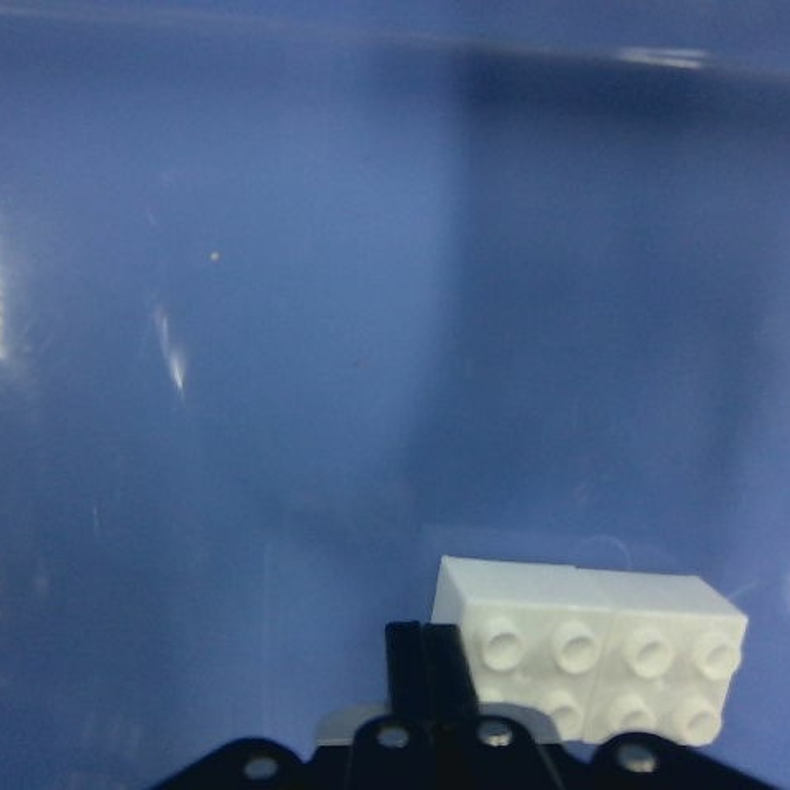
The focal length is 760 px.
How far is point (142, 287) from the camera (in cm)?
14.9
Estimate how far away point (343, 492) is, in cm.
16.5
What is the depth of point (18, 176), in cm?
14.1
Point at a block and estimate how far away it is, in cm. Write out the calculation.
Location: (611, 650)
Edges: (579, 737), (593, 570)
Span in the image = sqrt((593 - 579)^2 + (737 - 570)^2) = 168 px
Real span ≈ 3.6 cm
Distance = focal length * real span / span in the image = 760 * 3.6 / 168 = 16.3 cm
